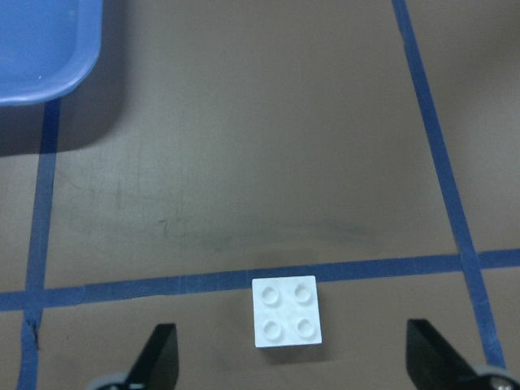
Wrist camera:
Q: Across and up/down, how far is the blue tray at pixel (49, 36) from where the TCP is pointing? Measure in inches. Leave out the unit. Positive means left and down.
A: (6.1, -6.0)
Q: what is distance of the blue tray to the camera
Measure in inches. Leave out the unit.
A: 10.0
